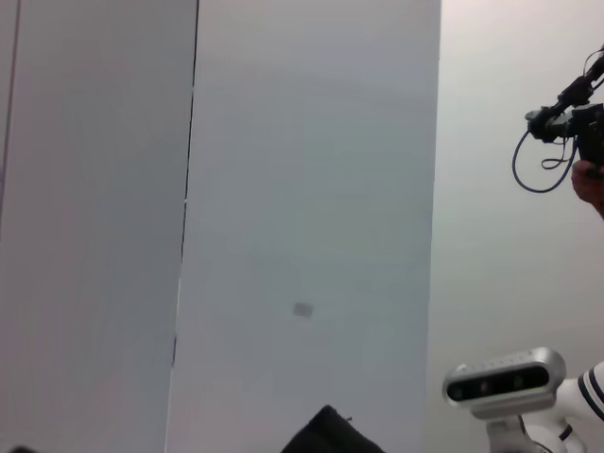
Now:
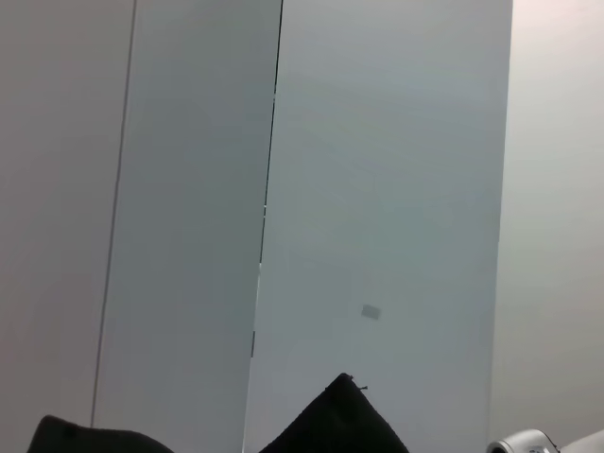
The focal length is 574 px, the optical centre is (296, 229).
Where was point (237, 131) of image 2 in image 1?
[152, 115]
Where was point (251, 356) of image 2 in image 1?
[173, 364]
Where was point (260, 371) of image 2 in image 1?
[183, 380]
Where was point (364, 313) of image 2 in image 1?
[295, 312]
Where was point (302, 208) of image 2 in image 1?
[226, 201]
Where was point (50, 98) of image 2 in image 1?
out of view
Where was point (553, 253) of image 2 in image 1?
[474, 244]
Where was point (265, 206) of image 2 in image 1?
[185, 200]
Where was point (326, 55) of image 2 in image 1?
[250, 34]
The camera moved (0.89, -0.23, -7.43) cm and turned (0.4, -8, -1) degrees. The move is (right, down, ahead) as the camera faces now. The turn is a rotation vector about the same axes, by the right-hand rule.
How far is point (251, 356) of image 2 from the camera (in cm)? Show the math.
Match in image 1: (173, 364)
Lens distortion: small
Without the rotation = (173, 364) rotated by (-0.4, 8, 1) degrees = (252, 364)
Disparity in y = 364 - 356 = 8 px, too small to triangulate
Depth: about 98.6 cm
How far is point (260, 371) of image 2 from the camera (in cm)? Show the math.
Match in image 1: (183, 380)
Lens distortion: small
Without the rotation = (183, 380) rotated by (-0.4, 8, 1) degrees = (262, 380)
Disparity in y = 380 - 371 = 9 px, too small to triangulate
Depth: about 98.4 cm
